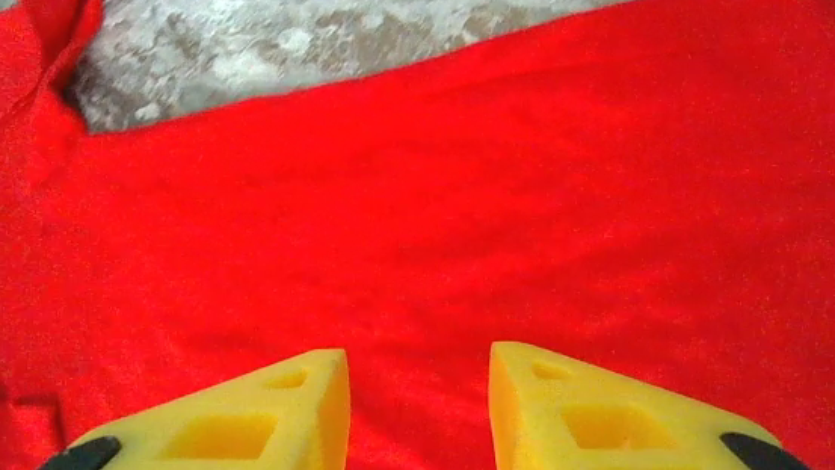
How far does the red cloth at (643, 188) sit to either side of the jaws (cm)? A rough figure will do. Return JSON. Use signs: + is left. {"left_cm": -8}
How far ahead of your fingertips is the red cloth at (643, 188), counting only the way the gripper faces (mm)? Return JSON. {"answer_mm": 101}
